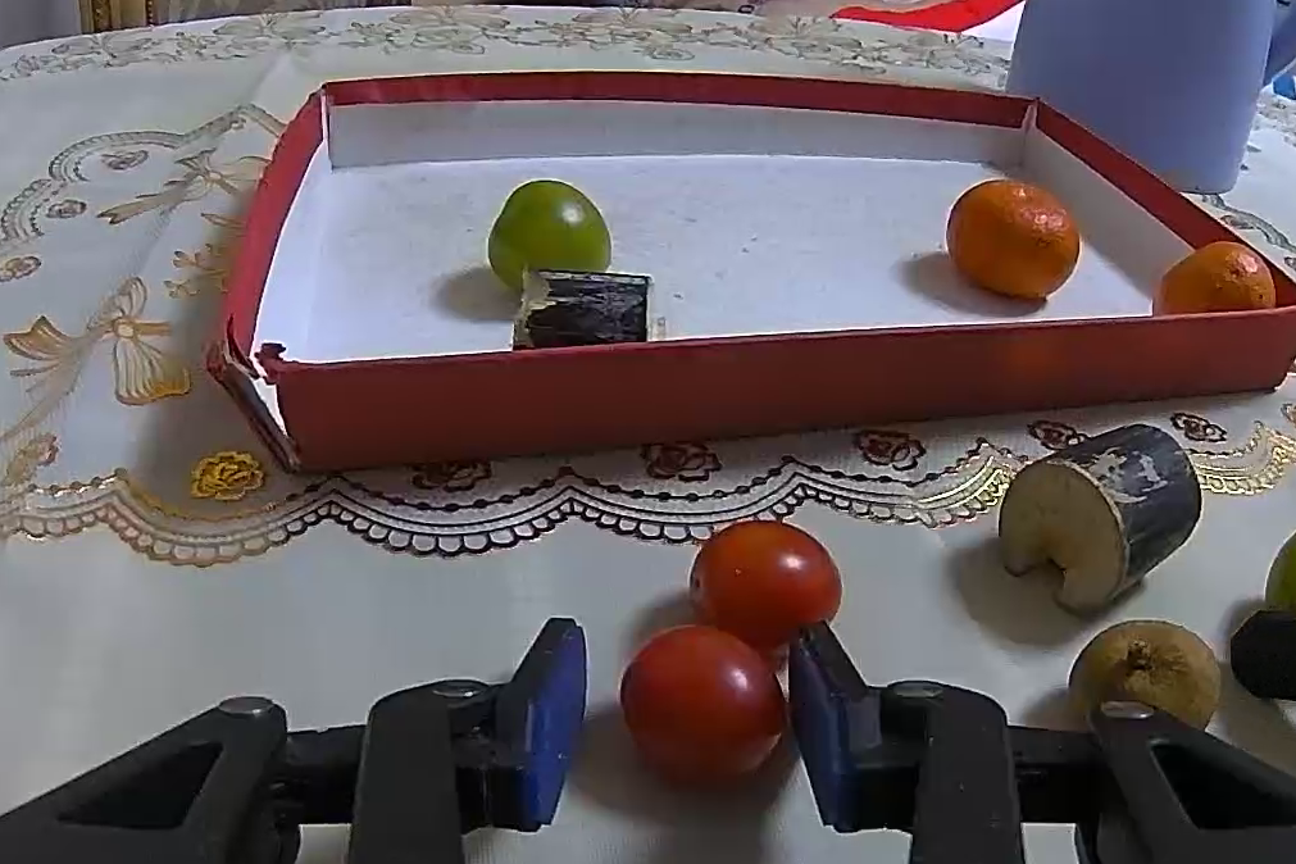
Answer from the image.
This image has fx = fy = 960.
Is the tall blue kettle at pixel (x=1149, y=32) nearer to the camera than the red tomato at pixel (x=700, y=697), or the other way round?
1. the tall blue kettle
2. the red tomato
2. the red tomato

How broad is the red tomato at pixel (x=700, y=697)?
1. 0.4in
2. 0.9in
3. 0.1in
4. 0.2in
2. 0.9in

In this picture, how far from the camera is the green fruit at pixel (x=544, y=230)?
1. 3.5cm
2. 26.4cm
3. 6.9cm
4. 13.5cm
2. 26.4cm

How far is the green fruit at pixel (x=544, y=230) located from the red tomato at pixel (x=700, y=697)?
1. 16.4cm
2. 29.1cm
1. 16.4cm

